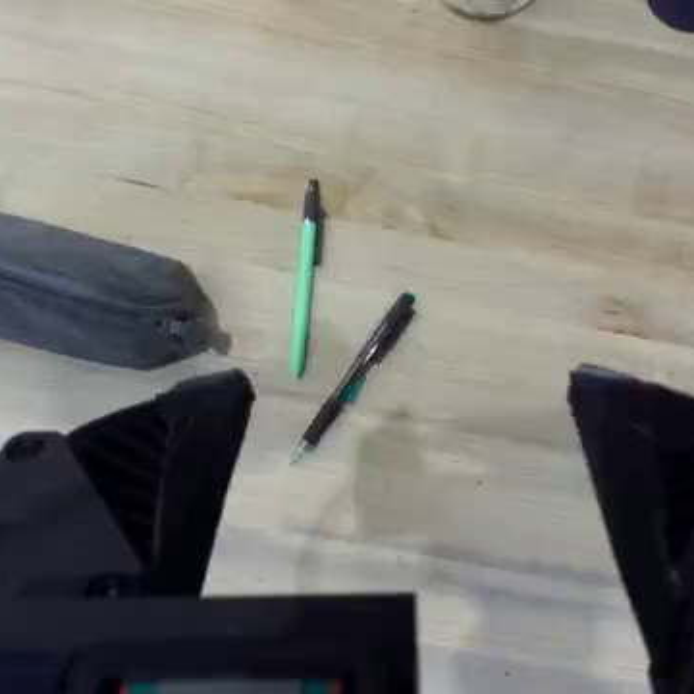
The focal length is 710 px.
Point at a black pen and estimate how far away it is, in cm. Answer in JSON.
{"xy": [361, 373], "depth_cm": 50.2}
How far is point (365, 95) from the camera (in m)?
0.539
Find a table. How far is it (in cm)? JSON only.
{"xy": [590, 214], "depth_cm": 52.8}
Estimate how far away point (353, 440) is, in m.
0.499
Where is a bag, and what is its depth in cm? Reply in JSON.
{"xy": [22, 288], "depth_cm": 41.5}
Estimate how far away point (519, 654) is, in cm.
48.0
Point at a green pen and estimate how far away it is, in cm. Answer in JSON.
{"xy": [305, 280], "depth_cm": 50.8}
